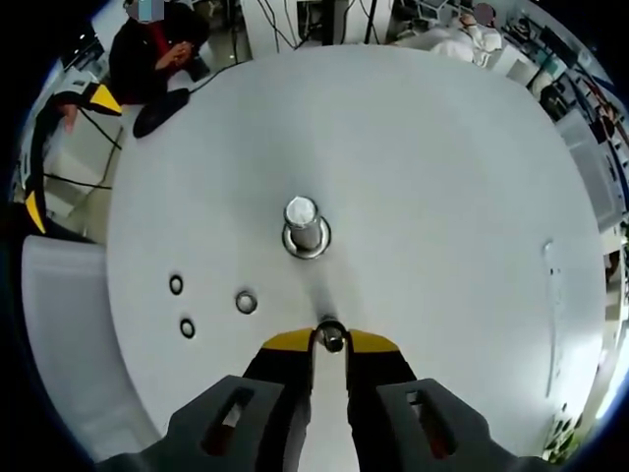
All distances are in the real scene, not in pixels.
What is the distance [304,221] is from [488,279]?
190 mm

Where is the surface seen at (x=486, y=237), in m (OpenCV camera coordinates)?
(0.170, -0.003, 0.167)

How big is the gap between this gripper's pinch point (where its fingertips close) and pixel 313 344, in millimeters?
43

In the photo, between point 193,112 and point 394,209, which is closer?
point 394,209

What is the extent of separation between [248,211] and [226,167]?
0.06 meters

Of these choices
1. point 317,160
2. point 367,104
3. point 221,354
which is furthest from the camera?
point 367,104

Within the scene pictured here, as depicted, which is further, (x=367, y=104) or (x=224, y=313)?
(x=367, y=104)

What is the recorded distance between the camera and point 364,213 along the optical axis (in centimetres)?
17.1

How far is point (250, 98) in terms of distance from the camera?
0.21m

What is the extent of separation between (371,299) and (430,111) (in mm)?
240

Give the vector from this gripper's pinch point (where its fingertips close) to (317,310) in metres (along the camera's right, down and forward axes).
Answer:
(-0.007, -0.009, 0.027)

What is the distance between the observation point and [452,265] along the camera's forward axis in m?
0.16

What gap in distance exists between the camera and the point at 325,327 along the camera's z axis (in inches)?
4.74

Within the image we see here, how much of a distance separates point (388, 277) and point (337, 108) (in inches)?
7.28

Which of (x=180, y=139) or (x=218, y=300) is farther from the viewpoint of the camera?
(x=180, y=139)

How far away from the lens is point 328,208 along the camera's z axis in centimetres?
17.1

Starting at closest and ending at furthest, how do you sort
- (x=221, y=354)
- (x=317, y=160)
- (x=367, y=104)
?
(x=221, y=354), (x=317, y=160), (x=367, y=104)

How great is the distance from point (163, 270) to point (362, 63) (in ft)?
1.22

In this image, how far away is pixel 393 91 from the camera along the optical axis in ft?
0.69

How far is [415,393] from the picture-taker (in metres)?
0.05

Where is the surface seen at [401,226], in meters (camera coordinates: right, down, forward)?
(0.068, -0.012, 0.168)

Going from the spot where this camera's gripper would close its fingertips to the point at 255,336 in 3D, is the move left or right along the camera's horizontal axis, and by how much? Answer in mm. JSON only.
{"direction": "left", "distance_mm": 57}

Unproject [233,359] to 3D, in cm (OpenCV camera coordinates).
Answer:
(-7.3, 9.8, 14.2)

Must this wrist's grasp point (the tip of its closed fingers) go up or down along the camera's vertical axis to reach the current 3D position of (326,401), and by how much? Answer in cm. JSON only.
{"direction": "down", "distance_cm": 7.0}

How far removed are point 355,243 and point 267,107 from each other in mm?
183

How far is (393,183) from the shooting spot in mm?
178

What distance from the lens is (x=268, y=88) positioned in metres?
0.21
